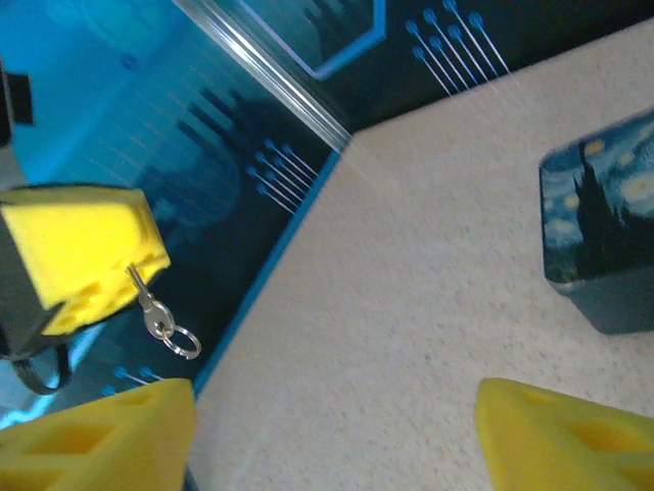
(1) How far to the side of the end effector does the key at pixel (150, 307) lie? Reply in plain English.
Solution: For the key at pixel (150, 307): 6 centimeters left.
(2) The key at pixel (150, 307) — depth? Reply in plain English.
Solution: It's 14 centimeters away.
